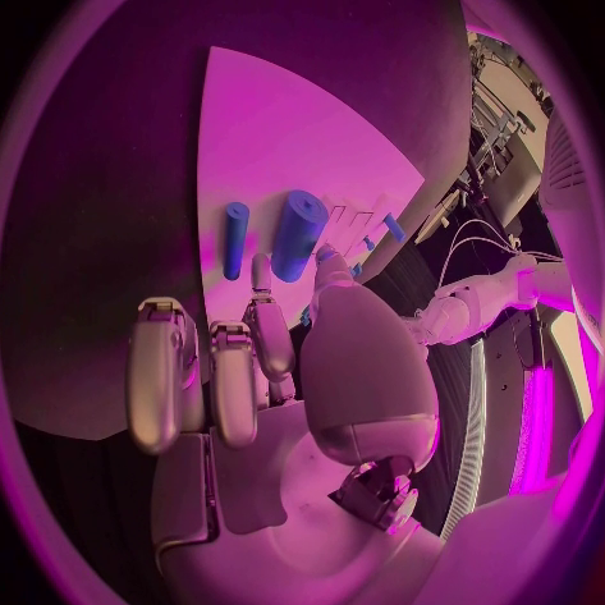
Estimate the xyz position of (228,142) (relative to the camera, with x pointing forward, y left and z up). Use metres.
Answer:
(0.067, 0.036, 0.064)

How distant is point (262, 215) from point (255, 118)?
2.30 inches

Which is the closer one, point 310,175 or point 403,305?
point 310,175

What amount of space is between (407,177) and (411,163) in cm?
2.3

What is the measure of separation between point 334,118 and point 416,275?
2.08 m

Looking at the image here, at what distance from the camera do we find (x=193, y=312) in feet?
0.48

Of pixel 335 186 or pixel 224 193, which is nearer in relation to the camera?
pixel 224 193

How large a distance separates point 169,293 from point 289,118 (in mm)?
129

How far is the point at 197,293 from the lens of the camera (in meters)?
0.14

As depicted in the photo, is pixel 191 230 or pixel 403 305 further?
pixel 403 305

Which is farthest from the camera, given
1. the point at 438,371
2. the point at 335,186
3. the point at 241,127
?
the point at 438,371

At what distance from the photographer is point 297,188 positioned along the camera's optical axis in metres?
0.12

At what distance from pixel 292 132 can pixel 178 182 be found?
0.07m

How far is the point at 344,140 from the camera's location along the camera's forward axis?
10.6 cm

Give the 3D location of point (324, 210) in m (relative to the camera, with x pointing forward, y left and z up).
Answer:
(0.117, -0.016, 0.053)

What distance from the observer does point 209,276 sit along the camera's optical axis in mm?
126

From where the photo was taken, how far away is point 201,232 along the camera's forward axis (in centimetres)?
9.4

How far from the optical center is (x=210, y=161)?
68 mm

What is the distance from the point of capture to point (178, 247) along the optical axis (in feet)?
0.30

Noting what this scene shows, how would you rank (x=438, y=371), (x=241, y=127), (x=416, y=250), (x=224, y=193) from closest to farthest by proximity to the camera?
(x=241, y=127)
(x=224, y=193)
(x=438, y=371)
(x=416, y=250)

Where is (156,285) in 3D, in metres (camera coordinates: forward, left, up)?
(0.098, 0.106, 0.010)

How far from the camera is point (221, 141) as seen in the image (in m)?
0.06

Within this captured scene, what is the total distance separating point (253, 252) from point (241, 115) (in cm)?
9.2
